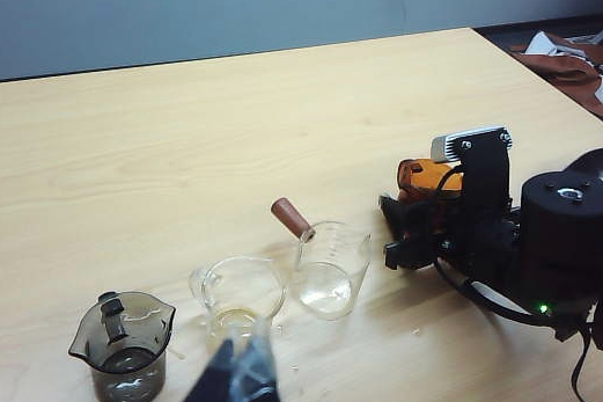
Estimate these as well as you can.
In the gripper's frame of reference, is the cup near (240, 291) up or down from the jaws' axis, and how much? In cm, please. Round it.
down: 24

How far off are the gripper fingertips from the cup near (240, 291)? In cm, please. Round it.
37

